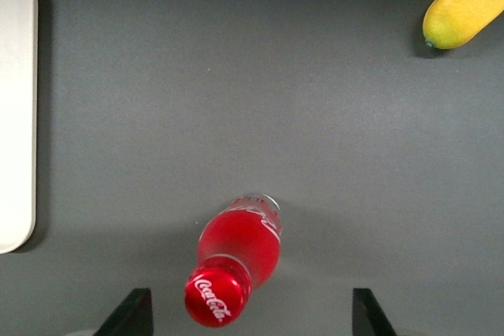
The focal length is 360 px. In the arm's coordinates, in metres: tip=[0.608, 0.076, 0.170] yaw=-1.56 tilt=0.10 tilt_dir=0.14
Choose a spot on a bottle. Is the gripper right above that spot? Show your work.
Bottle: at (240, 240)
Where the gripper would land: (248, 296)
Gap right in the picture ≈ -0.006 m
Gap up in the picture ≈ 0.018 m
Picture right, in the arm's axes = (cos(yaw), sin(yaw)) = (cos(-1.56), sin(-1.56)) = (0.011, -1.000)
Picture up, in the arm's axes = (-sin(yaw), cos(yaw)) = (1.000, 0.011)
Move = gap right × picture right + gap up × picture up = -0.006 × (0.011, -1.000) + 0.018 × (1.000, 0.011) = (0.018, 0.006) m
Target = tip + move = (0.608, 0.076) + (0.018, 0.006) = (0.626, 0.082) m
Distance to move = √(0.018² + 0.006²) = 0.019 m
Lined up (within 0.02 m)? 0.019 < 0.02, so yes
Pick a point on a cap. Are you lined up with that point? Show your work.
Cap: at (217, 289)
Where the gripper would land: (248, 296)
Gap right in the picture ≈ -0.011 m
Gap up in the picture ≈ 0.007 m
Picture right, in the arm's axes = (cos(yaw), sin(yaw)) = (cos(-1.56), sin(-1.56)) = (0.011, -1.000)
Picture up, in the arm's axes = (-sin(yaw), cos(yaw)) = (1.000, 0.011)
Move = gap right × picture right + gap up × picture up = -0.011 × (0.011, -1.000) + 0.007 × (1.000, 0.011) = (0.007, 0.011) m
Target = tip + move = (0.608, 0.076) + (0.007, 0.011) = (0.615, 0.087) m
Distance to move = √(0.007² + 0.011²) = 0.013 m
Lined up (within 0.02 m)? 0.013 < 0.02, so yes
